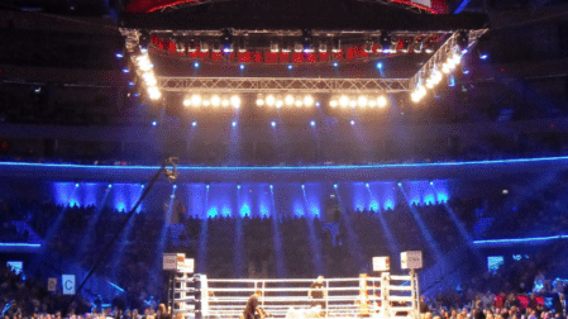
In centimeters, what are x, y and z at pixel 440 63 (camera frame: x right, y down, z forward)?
(376, -229, 2255)

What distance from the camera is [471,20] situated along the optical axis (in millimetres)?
18929

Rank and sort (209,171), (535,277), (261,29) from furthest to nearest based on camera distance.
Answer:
(209,171)
(535,277)
(261,29)

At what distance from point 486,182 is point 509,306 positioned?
53.3 ft

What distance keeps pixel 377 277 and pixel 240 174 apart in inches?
386

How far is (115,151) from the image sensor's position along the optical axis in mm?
41429

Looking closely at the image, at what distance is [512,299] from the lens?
29609 millimetres

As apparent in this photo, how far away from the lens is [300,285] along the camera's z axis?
133 feet

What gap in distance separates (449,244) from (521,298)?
1182 cm

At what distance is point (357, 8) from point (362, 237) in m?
24.3

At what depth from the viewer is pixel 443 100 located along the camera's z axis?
43766 mm

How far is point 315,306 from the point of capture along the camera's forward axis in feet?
107

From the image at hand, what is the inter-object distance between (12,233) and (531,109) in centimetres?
2321

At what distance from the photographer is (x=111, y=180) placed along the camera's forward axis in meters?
41.3

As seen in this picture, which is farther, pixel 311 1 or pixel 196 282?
pixel 196 282

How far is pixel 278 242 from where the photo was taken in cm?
4324

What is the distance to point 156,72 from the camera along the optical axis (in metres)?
24.0

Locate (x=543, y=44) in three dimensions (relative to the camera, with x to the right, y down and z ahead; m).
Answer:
(11.61, -5.12, 42.11)

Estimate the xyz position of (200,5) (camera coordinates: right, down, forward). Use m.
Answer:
(-1.76, -3.24, 19.83)

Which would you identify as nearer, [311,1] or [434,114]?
[311,1]

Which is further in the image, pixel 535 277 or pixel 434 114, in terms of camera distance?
pixel 434 114

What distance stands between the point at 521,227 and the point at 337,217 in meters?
8.82

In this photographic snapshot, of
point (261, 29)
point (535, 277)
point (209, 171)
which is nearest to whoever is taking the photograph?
point (261, 29)
